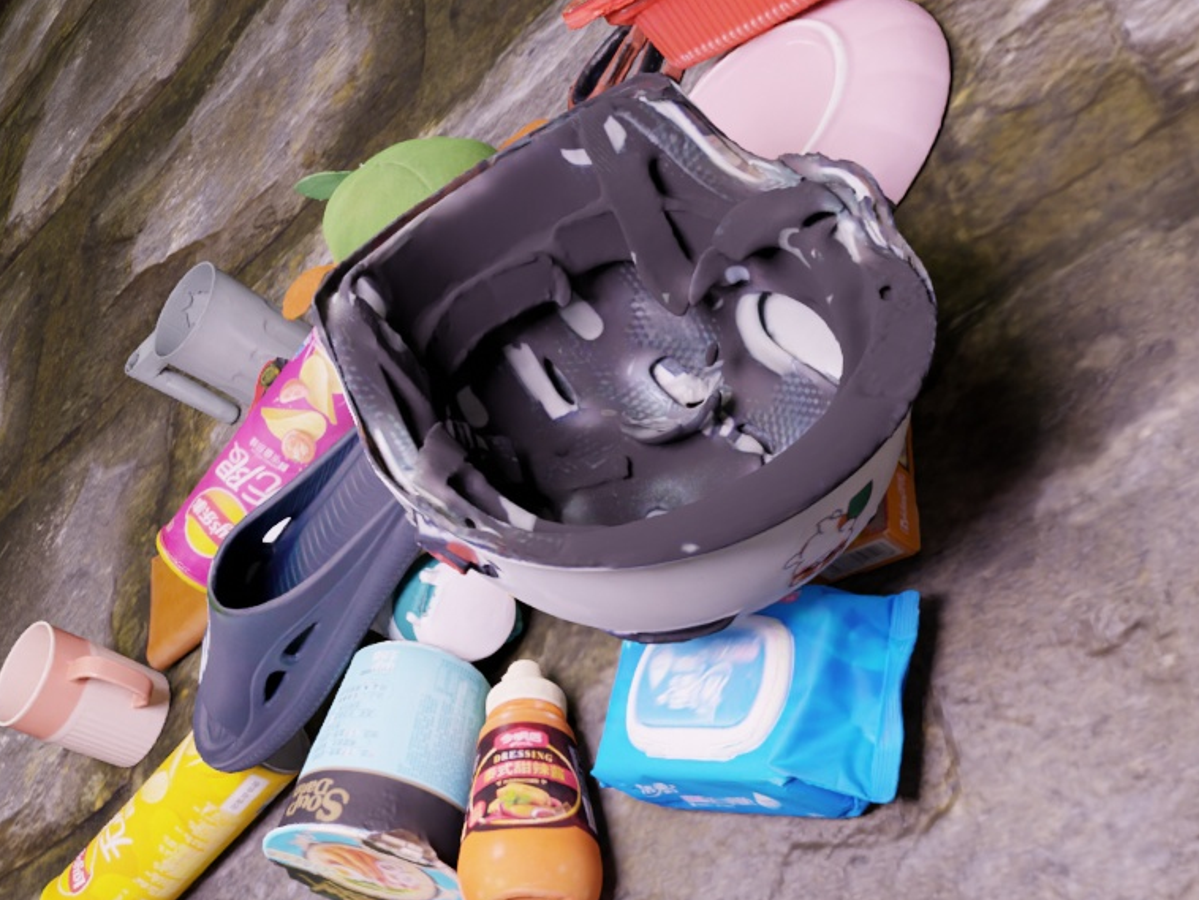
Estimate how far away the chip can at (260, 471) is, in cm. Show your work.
Opposite edges: (336, 374), (173, 569)
True span parallel to the image plane ≈ 17.1 cm
Span in pixels = sqrt((336 - 173)^2 + (569 - 374)^2) = 254 px
Focal length ≈ 1450 px
Depth = focal length * true span / span in pixels = 1450 * 17.1 / 254 = 97.6 cm
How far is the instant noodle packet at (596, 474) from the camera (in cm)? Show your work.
Opposite edges: (484, 459), (700, 466)
True span parallel to the image plane ≈ 11.5 cm
Span in pixels = sqrt((700 - 484)^2 + (466 - 459)^2) = 216 px
Depth = focal length * true span / span in pixels = 1450 * 11.5 / 216 = 77.2 cm
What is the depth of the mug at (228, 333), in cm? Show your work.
Opposite edges: (254, 291), (181, 403)
True span parallel to the image plane ≈ 10.5 cm
Span in pixels = sqrt((254 - 181)^2 + (403 - 291)^2) = 134 px
Depth = focal length * true span / span in pixels = 1450 * 10.5 / 134 = 113.6 cm
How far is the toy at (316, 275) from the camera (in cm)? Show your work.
Opposite edges: (286, 318), (538, 118)
True span parallel to the image plane ≈ 21.9 cm
Span in pixels = sqrt((538 - 286)^2 + (318 - 118)^2) = 322 px
Depth = focal length * true span / span in pixels = 1450 * 21.9 / 322 = 98.6 cm
